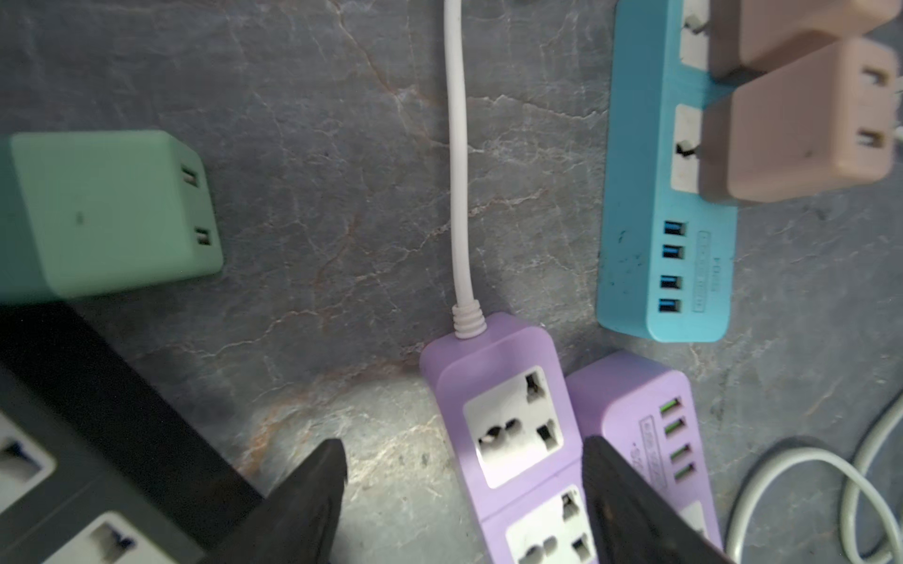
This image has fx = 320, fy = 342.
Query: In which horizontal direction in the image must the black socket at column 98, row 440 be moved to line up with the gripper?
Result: right
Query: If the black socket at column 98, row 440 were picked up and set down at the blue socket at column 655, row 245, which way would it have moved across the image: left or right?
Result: right
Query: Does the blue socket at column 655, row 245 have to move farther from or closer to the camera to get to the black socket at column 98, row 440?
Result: closer
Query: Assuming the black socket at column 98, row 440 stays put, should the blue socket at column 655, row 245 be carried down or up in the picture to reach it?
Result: down
